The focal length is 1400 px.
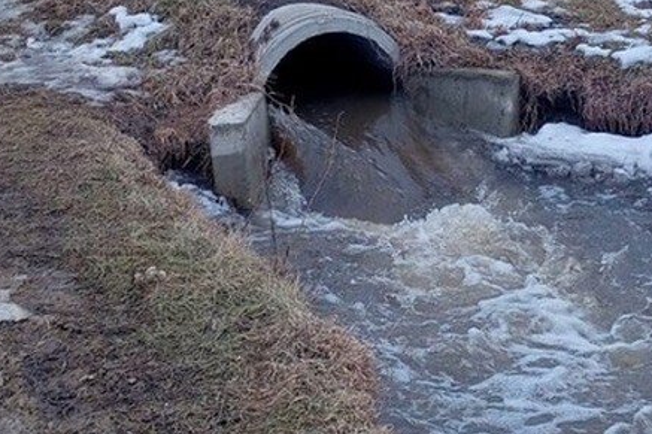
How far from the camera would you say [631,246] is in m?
7.91

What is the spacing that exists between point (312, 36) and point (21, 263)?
12.2 ft

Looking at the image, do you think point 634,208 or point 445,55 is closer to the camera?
point 634,208

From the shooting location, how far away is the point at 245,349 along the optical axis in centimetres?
548

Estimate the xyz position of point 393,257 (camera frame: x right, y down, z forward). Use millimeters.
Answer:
(371, 222, 7777)

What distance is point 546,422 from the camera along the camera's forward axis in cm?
585

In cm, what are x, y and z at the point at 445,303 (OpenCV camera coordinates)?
(60, 43, 706)

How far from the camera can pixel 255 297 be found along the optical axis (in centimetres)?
595

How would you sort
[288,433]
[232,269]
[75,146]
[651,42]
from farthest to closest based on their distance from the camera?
1. [651,42]
2. [75,146]
3. [232,269]
4. [288,433]

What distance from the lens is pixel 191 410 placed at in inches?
198

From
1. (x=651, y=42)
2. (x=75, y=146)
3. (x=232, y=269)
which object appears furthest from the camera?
(x=651, y=42)

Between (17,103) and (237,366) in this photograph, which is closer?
(237,366)

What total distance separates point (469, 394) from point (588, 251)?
6.64 ft

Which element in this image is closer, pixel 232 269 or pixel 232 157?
pixel 232 269

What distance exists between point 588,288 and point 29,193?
2935 millimetres

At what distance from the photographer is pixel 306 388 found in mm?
5162

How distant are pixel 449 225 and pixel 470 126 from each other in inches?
73.6

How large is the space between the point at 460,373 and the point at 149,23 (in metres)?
5.19

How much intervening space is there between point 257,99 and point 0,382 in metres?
3.99

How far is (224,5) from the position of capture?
1054 cm

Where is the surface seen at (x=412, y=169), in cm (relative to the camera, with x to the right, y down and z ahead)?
(57, -32, 931)

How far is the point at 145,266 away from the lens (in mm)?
6279

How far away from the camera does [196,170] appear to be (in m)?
8.72
